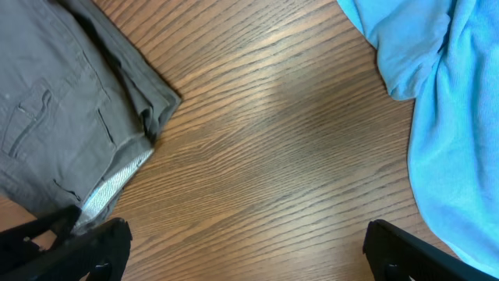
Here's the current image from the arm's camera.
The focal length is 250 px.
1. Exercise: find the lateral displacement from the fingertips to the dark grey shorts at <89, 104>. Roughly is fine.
19cm to the left
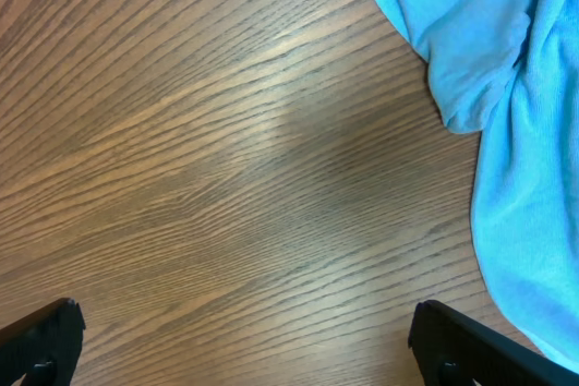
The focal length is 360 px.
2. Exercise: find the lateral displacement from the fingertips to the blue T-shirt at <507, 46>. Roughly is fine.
14cm to the right
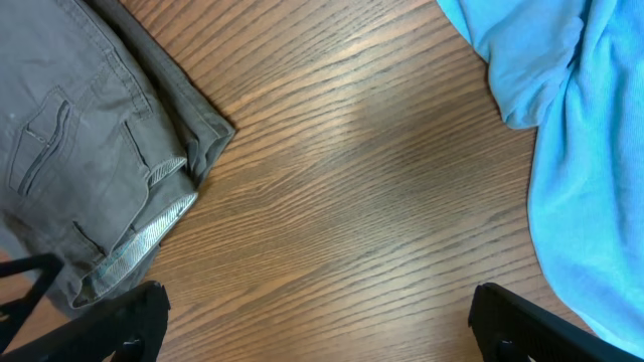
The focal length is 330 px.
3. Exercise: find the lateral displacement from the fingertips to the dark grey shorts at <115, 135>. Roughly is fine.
19cm to the left
